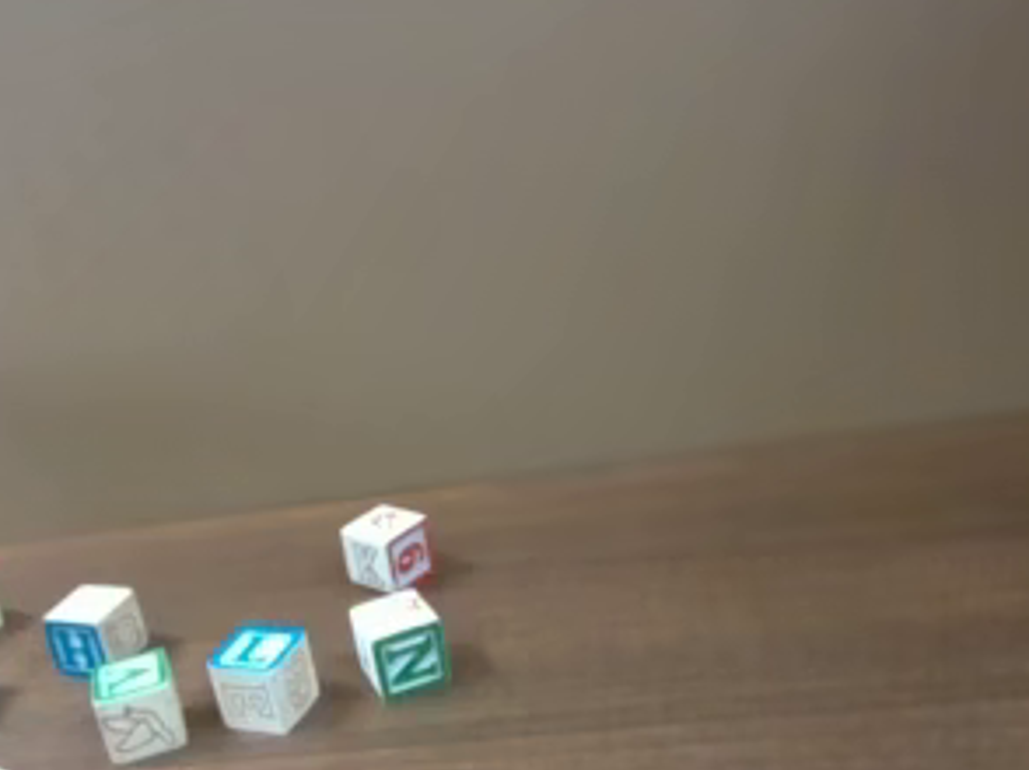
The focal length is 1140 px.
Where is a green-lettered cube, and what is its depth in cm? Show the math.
Location: (397, 624)
Opposite edges: (389, 597), (413, 696)
Apparent span = √((413 - 389)² + (696 - 597)²) = 102 px
True span ≈ 4.1 cm
Depth = focal length · true span / apparent span = 1140 · 4.1 / 102 = 45.8 cm
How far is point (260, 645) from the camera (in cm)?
44.7
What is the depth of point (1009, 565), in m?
0.48
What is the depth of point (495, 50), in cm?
54.3
